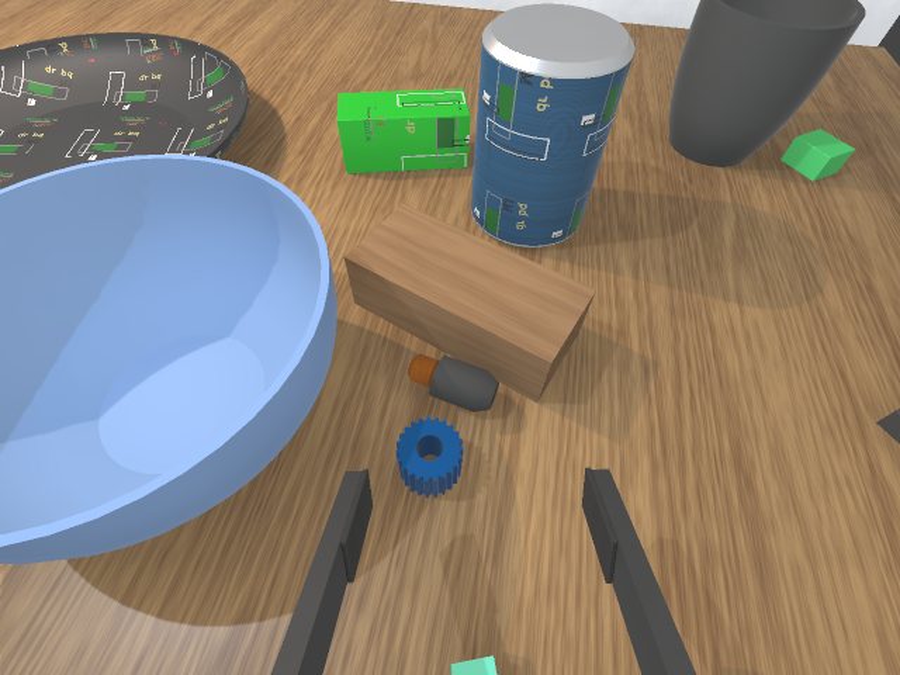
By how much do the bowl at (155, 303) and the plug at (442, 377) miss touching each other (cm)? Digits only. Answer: 4
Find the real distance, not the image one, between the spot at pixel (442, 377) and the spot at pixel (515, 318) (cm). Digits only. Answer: 4
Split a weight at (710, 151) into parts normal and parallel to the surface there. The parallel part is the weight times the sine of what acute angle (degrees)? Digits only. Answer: 71
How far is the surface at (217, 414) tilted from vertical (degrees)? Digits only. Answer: 90
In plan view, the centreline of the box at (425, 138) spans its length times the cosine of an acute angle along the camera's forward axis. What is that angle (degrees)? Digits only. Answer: 83
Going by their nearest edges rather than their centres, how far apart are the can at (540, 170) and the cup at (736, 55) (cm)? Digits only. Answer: 9
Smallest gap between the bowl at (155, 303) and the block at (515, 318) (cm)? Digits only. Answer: 2
